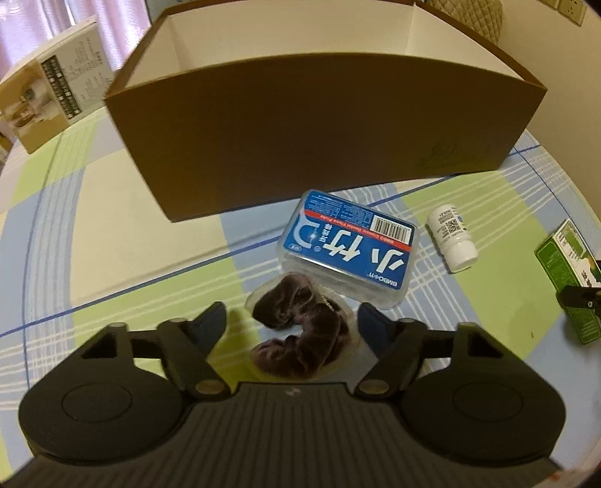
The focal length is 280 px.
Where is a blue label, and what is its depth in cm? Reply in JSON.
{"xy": [355, 239], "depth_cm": 16.7}
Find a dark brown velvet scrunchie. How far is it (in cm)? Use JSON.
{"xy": [295, 302], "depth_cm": 13.7}
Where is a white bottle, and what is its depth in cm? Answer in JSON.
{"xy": [447, 226], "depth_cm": 18.0}
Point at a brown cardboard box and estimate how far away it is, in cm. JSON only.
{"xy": [247, 102], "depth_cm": 13.5}
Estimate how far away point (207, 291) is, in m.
0.183
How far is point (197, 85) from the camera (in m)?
0.118
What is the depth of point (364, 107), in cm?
15.2
